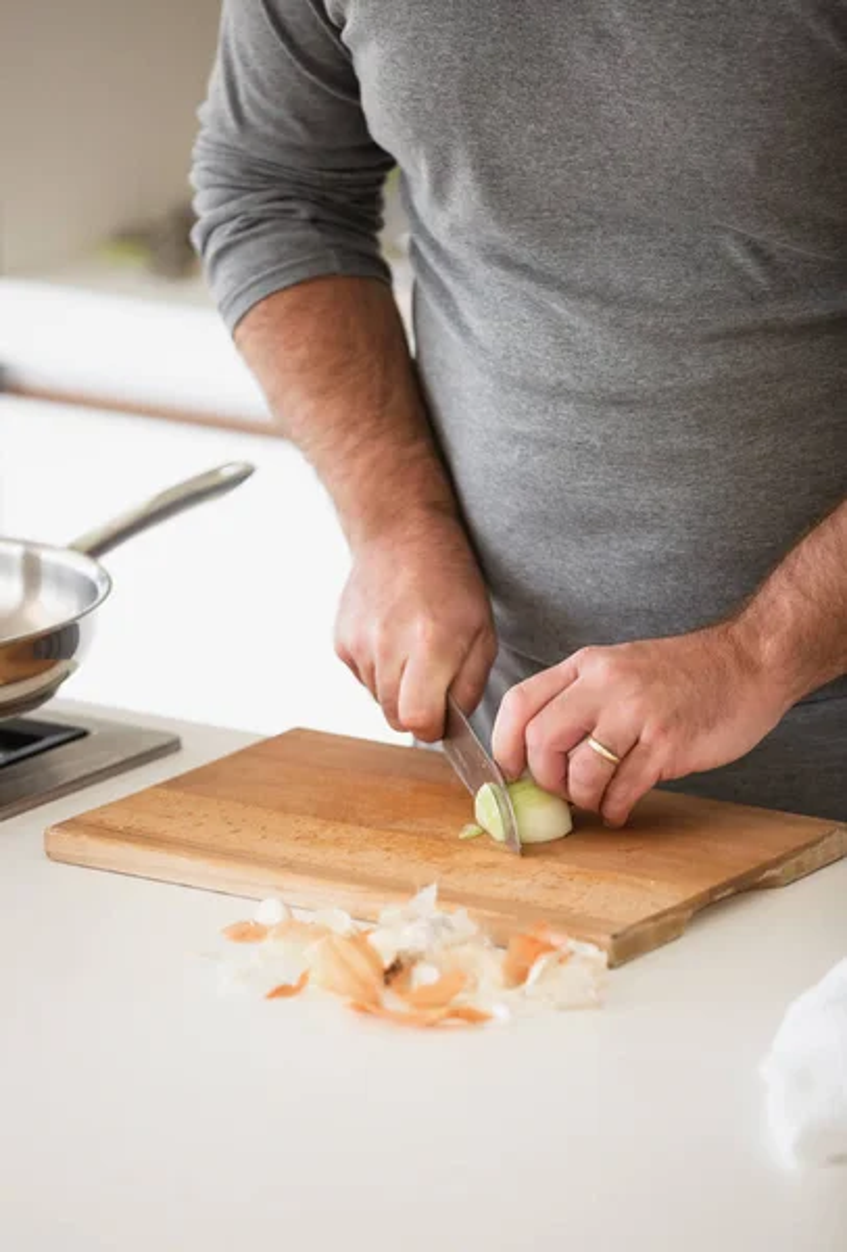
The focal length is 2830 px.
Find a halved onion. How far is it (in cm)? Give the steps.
Position in the image: (528, 812)
Edges: (474, 804), (572, 821)
Size in the image = sqrt((572 - 474)^2 + (821 - 804)^2) = 99 px
Real size ≈ 5.5 cm
Distance from the camera = focal length * real size / size in the image = 2830 * 5.5 / 99 = 157.2 cm
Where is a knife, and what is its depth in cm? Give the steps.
Position in the image: (478, 768)
Edges: (447, 697), (520, 854)
Size in the image = sqrt((520 - 447)^2 + (854 - 697)^2) = 173 px
Real size ≈ 10.0 cm
Distance from the camera = focal length * real size / size in the image = 2830 * 10.0 / 173 = 163.6 cm
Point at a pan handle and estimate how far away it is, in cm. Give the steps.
Position in the image: (163, 508)
Edges: (74, 549), (253, 466)
Size in the image = sqrt((253 - 74)^2 + (549 - 466)^2) = 197 px
Real size ≈ 12.2 cm
Distance from the camera = focal length * real size / size in the image = 2830 * 12.2 / 197 = 175.3 cm
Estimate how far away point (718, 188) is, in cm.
169.6
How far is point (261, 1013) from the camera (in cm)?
140.0
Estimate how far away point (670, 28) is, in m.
1.672
